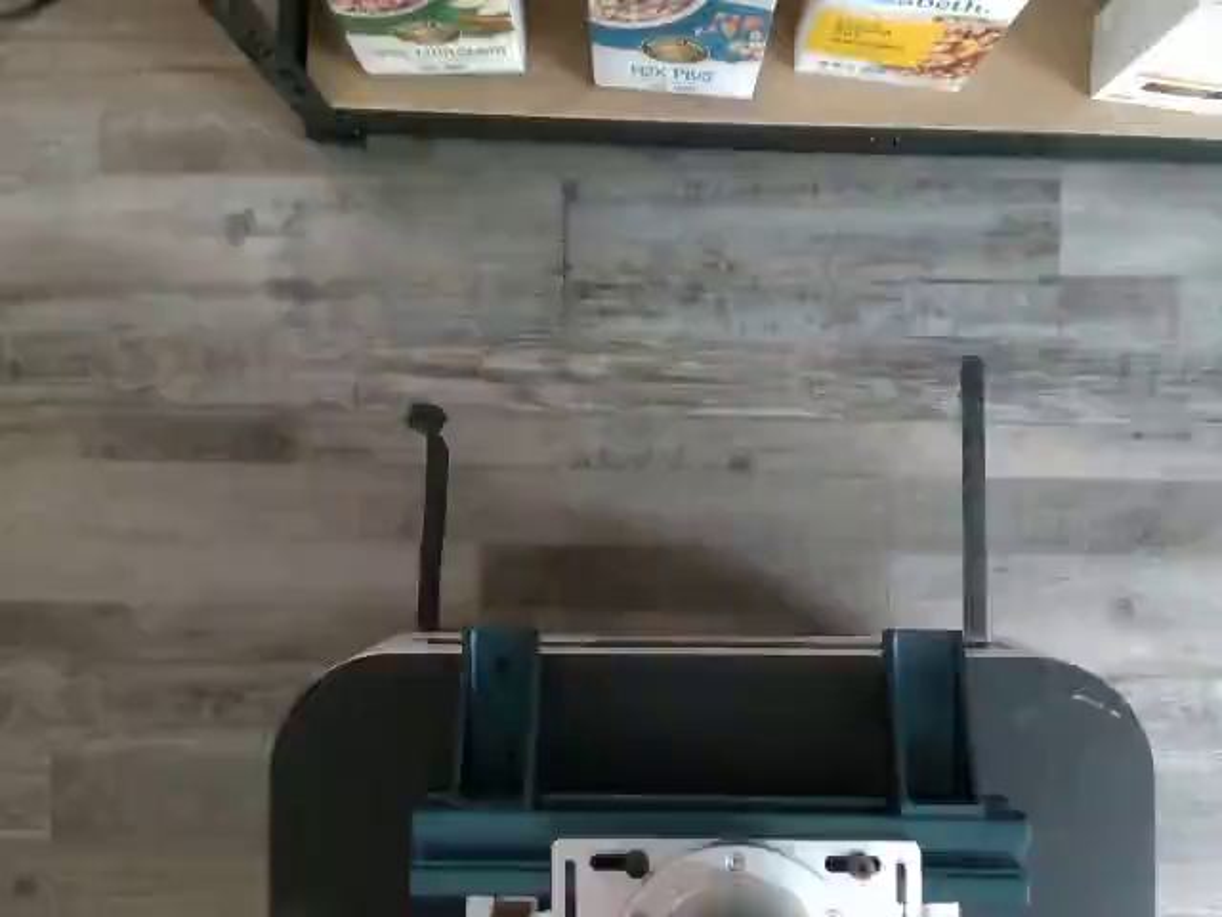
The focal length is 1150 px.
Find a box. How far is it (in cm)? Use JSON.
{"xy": [680, 48], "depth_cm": 82.5}
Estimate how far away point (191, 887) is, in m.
1.007
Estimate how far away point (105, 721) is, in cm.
101.0
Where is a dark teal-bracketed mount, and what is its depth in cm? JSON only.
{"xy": [715, 736], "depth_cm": 66.4}
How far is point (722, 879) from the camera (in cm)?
56.7
